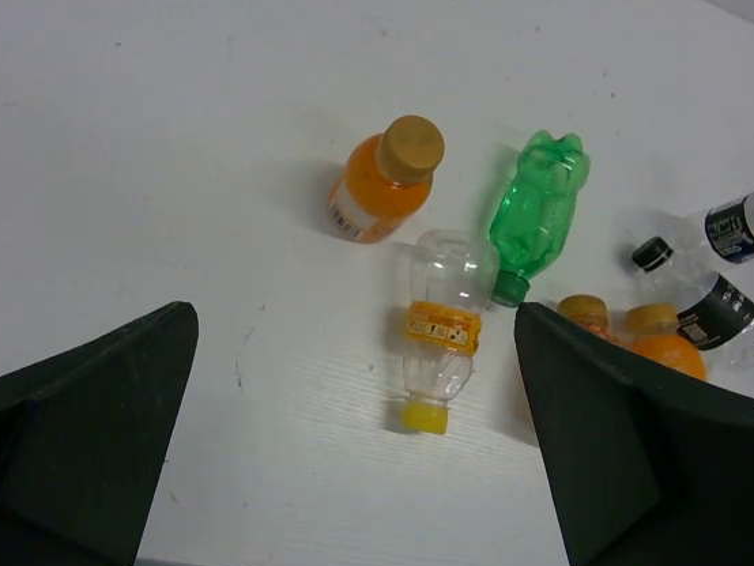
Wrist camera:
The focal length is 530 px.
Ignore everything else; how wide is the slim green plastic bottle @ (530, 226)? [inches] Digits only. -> 2.3
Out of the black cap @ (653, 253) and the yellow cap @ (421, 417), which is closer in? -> yellow cap
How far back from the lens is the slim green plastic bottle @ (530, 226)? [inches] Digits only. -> 16.9
